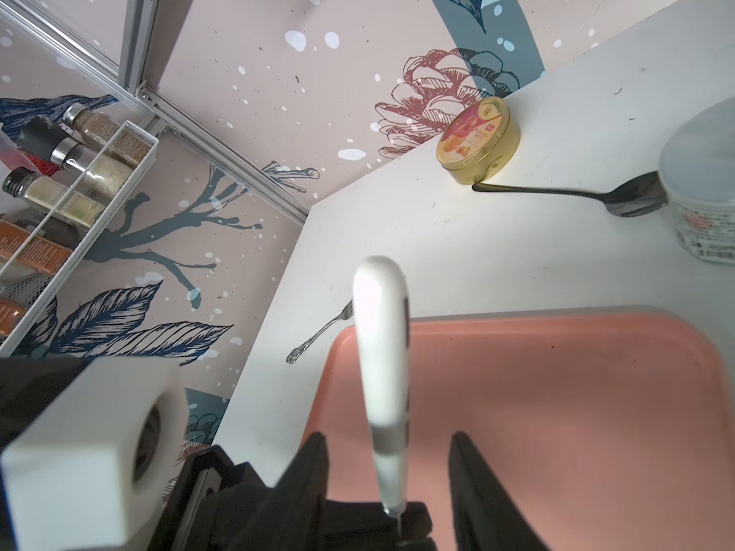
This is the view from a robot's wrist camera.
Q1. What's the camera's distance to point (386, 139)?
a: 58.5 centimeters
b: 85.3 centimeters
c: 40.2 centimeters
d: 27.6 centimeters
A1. a: 58.5 centimeters

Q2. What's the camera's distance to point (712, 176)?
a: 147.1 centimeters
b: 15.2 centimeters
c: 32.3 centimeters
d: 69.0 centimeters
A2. b: 15.2 centimeters

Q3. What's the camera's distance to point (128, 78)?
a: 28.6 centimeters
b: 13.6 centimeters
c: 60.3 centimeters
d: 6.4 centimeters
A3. c: 60.3 centimeters

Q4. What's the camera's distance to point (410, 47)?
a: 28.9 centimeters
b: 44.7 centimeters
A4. b: 44.7 centimeters

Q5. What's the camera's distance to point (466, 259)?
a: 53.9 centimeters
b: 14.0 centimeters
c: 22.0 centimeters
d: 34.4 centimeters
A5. d: 34.4 centimeters

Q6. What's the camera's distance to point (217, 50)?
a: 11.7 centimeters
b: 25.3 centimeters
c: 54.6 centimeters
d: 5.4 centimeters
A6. c: 54.6 centimeters

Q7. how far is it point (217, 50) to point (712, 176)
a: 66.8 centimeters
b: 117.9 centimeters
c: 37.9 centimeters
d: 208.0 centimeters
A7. a: 66.8 centimeters

